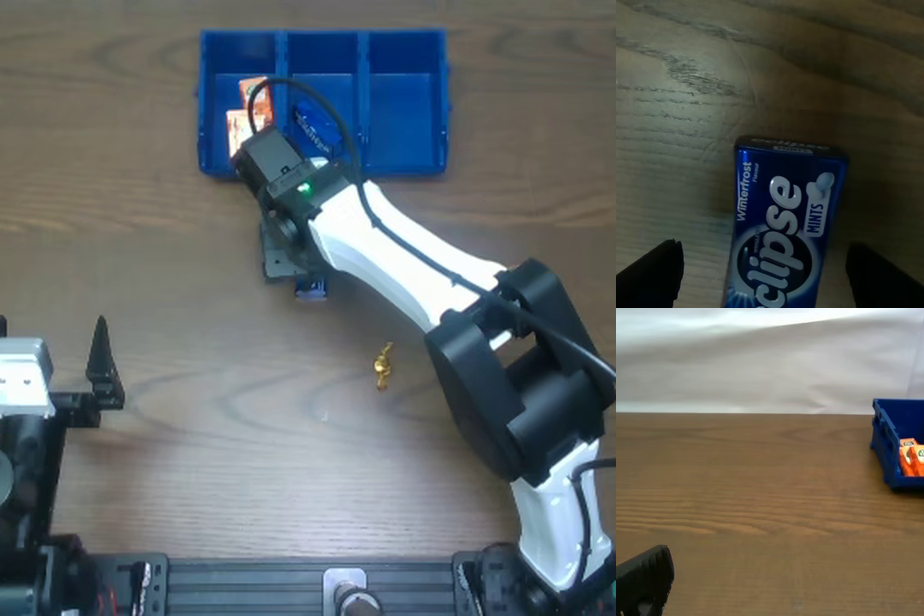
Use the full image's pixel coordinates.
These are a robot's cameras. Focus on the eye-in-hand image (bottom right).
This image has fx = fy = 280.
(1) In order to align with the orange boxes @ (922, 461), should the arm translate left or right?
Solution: Right
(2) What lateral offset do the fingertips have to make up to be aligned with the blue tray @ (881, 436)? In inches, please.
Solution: 4.0 in right
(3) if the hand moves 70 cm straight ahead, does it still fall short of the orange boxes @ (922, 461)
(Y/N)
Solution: N
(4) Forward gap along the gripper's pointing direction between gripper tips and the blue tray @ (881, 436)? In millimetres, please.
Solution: Approx. 327 mm
